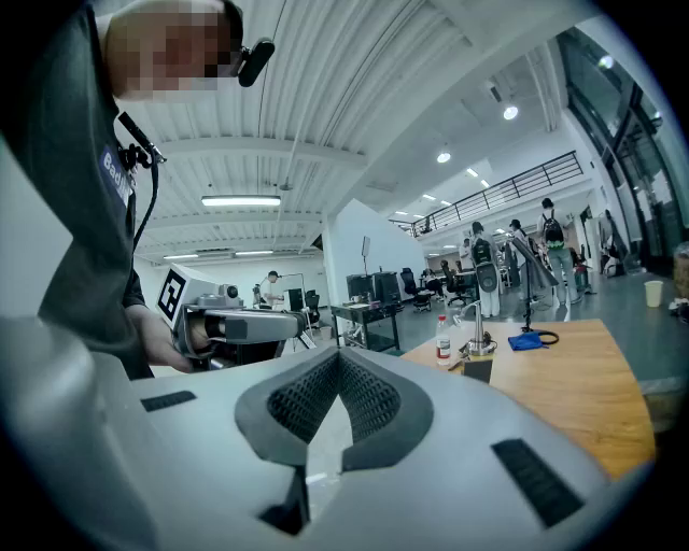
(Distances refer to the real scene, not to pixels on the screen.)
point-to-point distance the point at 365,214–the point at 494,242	2.90 m.
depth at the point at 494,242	2.00 m.
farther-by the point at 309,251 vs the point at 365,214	1.05 m.
